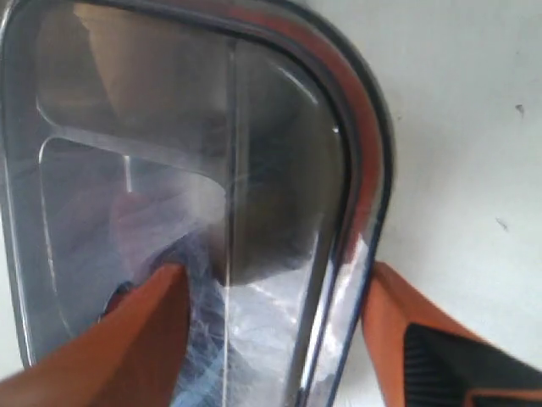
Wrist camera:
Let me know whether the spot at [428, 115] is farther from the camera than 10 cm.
Yes
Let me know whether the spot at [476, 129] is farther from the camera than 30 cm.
No
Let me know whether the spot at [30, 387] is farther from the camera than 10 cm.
No
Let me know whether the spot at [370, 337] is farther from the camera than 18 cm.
No
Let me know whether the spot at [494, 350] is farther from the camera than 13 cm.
No
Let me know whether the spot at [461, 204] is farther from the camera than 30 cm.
No
